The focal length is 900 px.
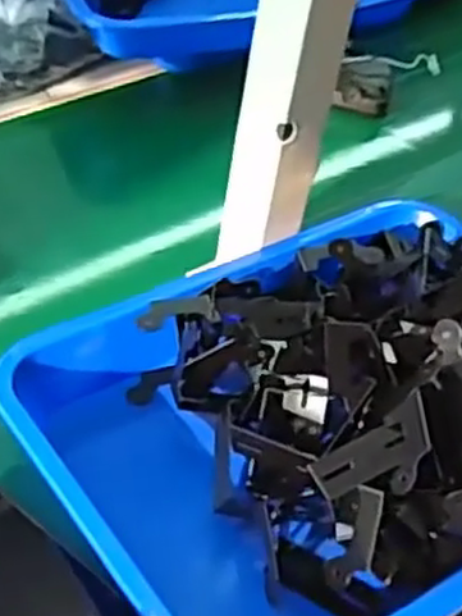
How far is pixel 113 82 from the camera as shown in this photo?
2.848 ft

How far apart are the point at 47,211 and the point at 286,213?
45.8 centimetres

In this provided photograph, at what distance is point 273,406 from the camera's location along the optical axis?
534 millimetres

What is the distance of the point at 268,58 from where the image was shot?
549mm

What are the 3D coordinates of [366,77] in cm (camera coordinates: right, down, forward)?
(12.7, -21.8, 87.4)

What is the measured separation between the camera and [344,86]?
0.86m

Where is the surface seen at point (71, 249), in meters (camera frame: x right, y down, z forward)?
(-0.186, -0.068, 1.034)

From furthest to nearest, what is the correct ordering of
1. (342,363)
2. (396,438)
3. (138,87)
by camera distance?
(138,87)
(342,363)
(396,438)

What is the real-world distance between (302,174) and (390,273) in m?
0.09

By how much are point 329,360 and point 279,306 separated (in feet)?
0.30

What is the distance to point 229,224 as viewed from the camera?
2.083 ft

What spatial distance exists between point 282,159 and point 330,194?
28.2 centimetres

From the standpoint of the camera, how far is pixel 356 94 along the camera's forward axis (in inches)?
33.66

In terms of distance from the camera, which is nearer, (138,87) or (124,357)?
(124,357)

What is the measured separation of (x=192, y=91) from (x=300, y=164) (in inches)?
12.12

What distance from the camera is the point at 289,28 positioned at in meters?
0.53

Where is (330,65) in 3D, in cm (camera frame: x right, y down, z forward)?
(5.9, -14.5, 55.1)

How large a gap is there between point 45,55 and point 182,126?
0.15m

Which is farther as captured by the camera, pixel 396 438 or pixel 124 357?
pixel 124 357

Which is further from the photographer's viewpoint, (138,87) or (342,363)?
(138,87)

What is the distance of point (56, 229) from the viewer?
1.02m

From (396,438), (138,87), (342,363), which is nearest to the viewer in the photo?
(396,438)

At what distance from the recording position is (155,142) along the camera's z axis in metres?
0.89
